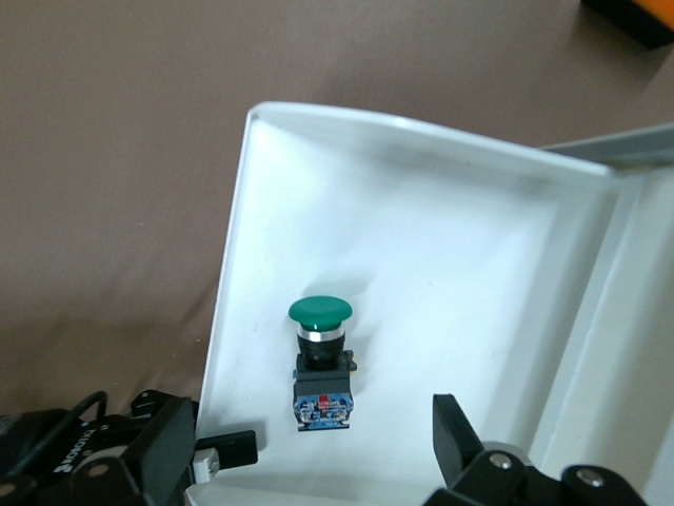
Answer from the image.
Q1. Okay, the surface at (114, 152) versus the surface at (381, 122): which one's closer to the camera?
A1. surface at (381, 122)

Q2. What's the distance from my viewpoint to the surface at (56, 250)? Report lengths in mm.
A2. 336

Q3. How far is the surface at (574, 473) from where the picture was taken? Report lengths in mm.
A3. 97

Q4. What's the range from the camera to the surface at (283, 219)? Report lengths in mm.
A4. 248

